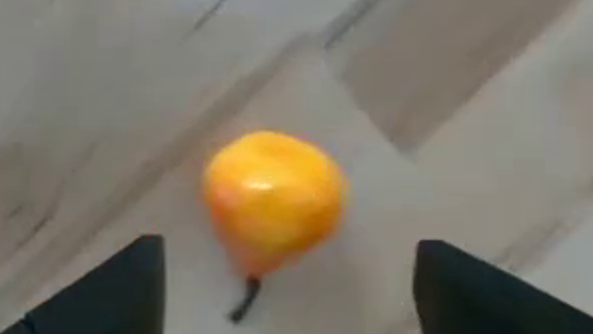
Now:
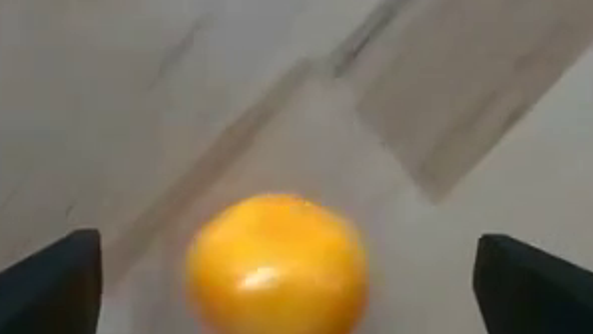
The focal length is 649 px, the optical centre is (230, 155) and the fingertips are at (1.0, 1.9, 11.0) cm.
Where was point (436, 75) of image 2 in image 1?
[405, 55]
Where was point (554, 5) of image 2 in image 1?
[503, 8]
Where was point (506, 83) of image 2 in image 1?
[461, 67]
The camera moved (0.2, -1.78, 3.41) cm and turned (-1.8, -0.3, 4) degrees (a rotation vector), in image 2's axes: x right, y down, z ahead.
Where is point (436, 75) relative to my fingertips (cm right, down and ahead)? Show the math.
Same point in image 1: (405, 55)
Lens distortion: small
Without the rotation = (405, 55) rotated by (1.8, 0.3, -4) degrees = (401, 22)
Shift in y = 22 - 75 = -53 px
Pixels from centre = 22 - 155 = -133 px
Depth = (focal length · move down - pixels from centre · move ahead) / shift = (649 · (-1.78) - (-133) · 3.41) / (-53) = (-1155.22 - (-453.53)) / (-53) = -701.69 / (-53) = 13.2 cm
Right of the camera = (x - centre x) · depth / focal length = (436 - 230) · 13.2 / 649 = 4.2 cm
Down from the camera = (y - centre y) · depth / focal length = (75 - 155) · 13.2 / 649 = -1.6 cm
Offset = (right, down, depth) - fingertips = (4.2, -1.6, 13.2) - (1.0, 1.9, 11.0) = (3.2, -3.5, 2.2) cm
Between the fingers? no
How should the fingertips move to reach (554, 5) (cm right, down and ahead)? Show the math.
Same point in image 1: (503, 8)
Lens distortion: small
Without the rotation = (503, 8) rotated by (1.8, 0.3, -4) degrees = (497, -33)
Shift in x = 497 - 554 = -57 px
Pixels from centre = 497 - 230 = 267 px
Depth = (focal length · move right - pixels from centre · move ahead) / shift = (649 · 0.2 - 267 · 3.41) / (-57) = (129.8 - 910.47) / (-57) = -780.67 / (-57) = 13.7 cm
Right of the camera = (x - centre x) · depth / focal length = (554 - 230) · 13.7 / 649 = 6.8 cm
Down from the camera = (y - centre y) · depth / focal length = (5 - 155) · 13.7 / 649 = -3.2 cm
Offset = (right, down, depth) - fingertips = (6.8, -3.2, 13.7) - (1.0, 1.9, 11.0) = (5.8, -5.1, 2.7) cm
Between the fingers? no
